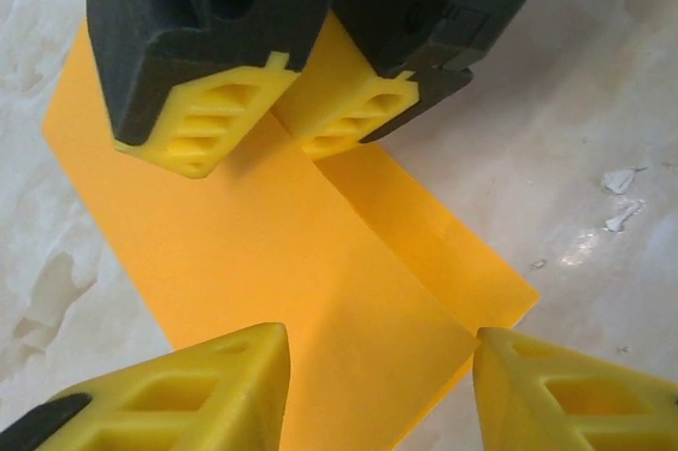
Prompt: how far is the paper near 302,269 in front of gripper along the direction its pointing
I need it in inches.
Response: About 0.8 in.

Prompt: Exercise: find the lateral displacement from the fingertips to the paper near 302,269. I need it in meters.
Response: Left: 0.018 m.

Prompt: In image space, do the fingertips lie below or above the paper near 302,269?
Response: Below.

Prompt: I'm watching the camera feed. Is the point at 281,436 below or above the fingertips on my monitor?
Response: Below.

